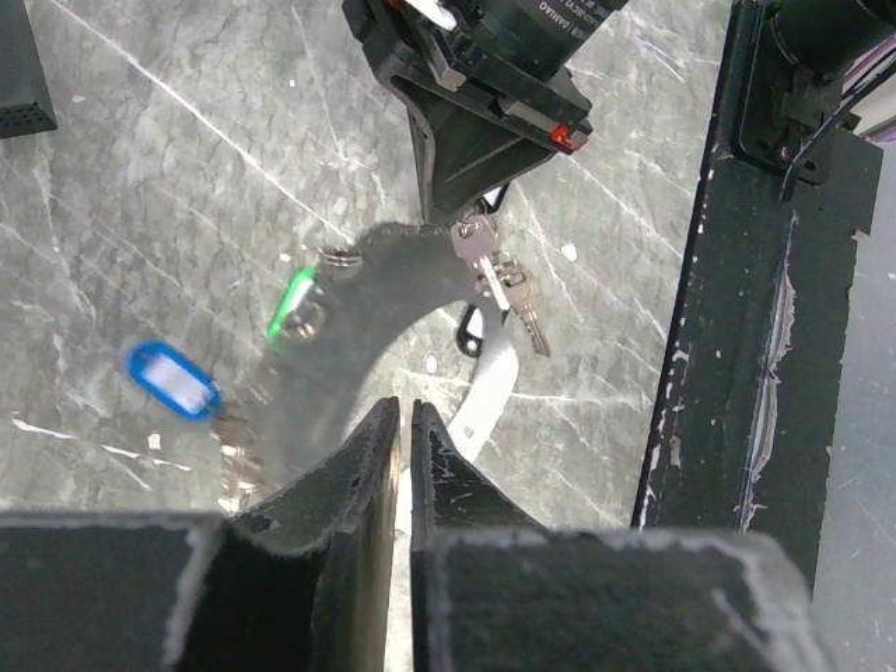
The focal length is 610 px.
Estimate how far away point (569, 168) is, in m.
0.36
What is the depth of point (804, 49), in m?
0.38
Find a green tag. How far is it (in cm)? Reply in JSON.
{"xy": [293, 304], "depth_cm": 31.4}
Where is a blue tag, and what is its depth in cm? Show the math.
Position in the image: (172, 380)
Edge pixels: (133, 348), (217, 413)
Size in the image = sqrt((217 - 133)**2 + (413 - 348)**2) = 106 px
Actual size ~ 5.1 cm
Distance from the camera = focal length * actual size / size in the image = 610 * 5.1 / 106 = 29.3 cm
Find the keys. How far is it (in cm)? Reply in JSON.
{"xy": [508, 276], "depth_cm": 34.2}
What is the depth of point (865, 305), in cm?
38.9
